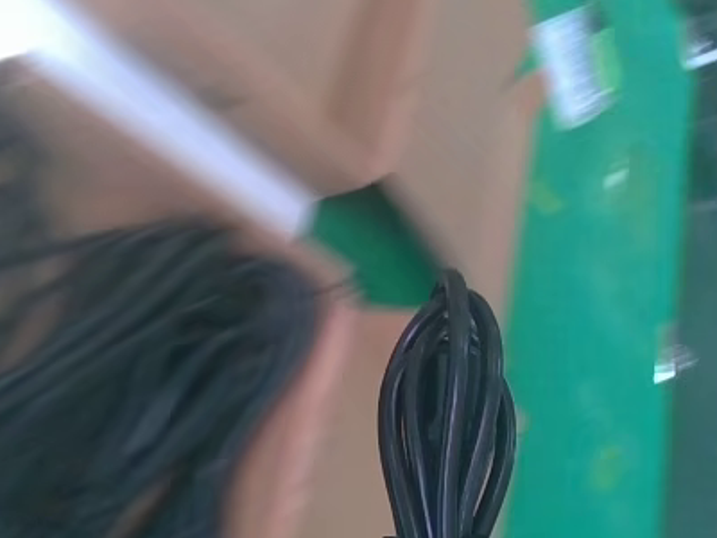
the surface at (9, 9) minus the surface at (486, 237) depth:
-24.1 cm
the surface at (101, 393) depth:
28.3 cm
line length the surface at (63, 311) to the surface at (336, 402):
15.1 cm
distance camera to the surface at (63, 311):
28.5 cm
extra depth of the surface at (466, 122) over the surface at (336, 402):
16.4 cm
